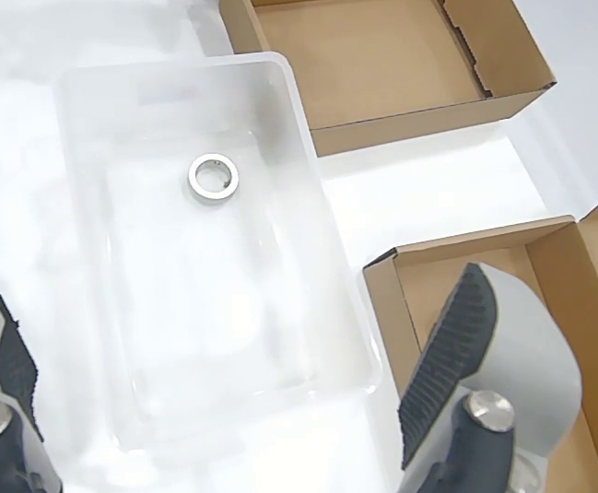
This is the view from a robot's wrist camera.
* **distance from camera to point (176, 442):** 14.5 in
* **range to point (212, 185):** 17.2 in
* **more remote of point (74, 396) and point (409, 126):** Point (409, 126)
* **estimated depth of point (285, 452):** 15.4 in
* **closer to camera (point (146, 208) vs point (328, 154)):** Point (146, 208)
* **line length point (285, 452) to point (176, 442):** 3.8 in
